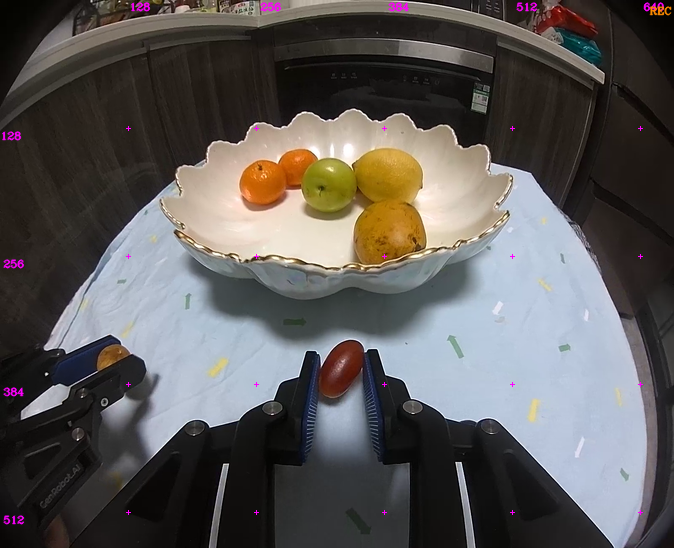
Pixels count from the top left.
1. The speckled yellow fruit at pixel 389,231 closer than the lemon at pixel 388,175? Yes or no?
yes
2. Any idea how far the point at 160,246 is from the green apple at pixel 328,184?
183 mm
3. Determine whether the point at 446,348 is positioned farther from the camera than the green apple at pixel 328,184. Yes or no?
no
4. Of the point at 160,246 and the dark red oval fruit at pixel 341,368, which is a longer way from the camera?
the point at 160,246
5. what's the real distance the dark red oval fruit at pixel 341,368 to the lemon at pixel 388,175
156 mm
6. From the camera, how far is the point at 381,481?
99 mm
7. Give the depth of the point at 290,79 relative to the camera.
543 mm
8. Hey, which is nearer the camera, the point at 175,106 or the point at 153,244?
the point at 153,244
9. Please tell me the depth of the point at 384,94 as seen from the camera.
536 mm
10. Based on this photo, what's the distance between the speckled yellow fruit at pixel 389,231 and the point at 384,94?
624 mm
